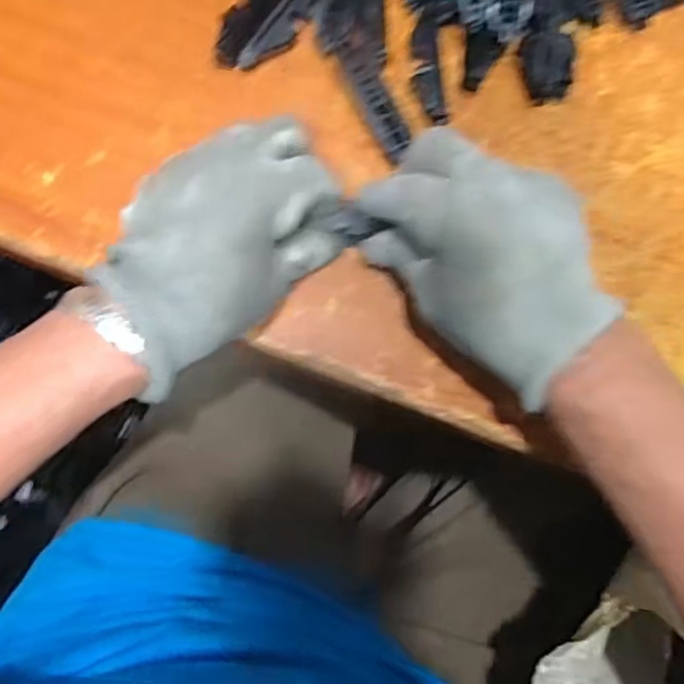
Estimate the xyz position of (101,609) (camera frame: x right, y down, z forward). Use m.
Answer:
(-0.138, 0.153, 0.397)

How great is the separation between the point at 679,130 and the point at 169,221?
0.980ft

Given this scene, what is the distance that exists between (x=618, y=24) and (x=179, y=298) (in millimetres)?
316

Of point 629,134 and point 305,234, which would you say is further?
point 629,134

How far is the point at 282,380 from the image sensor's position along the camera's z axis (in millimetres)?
449

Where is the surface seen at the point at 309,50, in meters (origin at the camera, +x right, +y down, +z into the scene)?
(-0.019, -0.171, 0.392)

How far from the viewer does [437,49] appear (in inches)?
15.42

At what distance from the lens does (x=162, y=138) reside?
1.228 feet

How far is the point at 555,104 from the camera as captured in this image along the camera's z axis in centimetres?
40.0

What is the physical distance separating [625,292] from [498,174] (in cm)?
12.8

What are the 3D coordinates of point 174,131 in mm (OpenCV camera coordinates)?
(-95, -119, 376)

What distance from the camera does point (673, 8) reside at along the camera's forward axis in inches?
16.52

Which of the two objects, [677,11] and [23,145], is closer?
[23,145]

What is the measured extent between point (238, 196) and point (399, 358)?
12.9 cm

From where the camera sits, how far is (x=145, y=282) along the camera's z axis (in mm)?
291

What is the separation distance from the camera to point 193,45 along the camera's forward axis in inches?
15.22

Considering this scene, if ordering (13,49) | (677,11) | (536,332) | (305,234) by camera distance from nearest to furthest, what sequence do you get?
(536,332) → (305,234) → (13,49) → (677,11)

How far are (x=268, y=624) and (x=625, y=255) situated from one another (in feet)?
0.938

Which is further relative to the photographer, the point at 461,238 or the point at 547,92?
the point at 547,92

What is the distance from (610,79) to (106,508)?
40.5 centimetres

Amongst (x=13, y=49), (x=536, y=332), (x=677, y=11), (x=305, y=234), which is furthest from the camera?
(x=677, y=11)

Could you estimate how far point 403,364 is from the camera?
1.200 ft

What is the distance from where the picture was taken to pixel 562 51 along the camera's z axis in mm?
385
